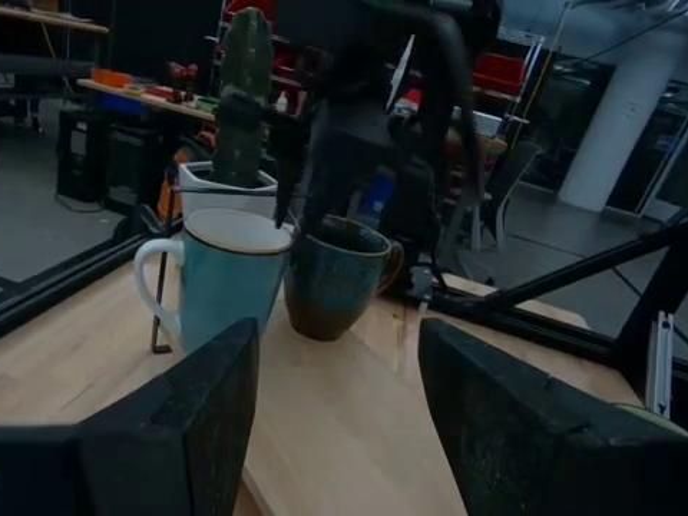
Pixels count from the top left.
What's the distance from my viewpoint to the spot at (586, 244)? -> approx. 4.20 m
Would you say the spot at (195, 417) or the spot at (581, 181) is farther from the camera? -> the spot at (581, 181)
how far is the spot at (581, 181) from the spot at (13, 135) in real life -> approx. 5.21 m
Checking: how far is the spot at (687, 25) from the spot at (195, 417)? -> approx. 5.72 m
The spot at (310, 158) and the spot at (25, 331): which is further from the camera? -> the spot at (25, 331)
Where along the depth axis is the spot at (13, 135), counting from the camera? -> approx. 3.50 m
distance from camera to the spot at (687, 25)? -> approx. 4.40 m
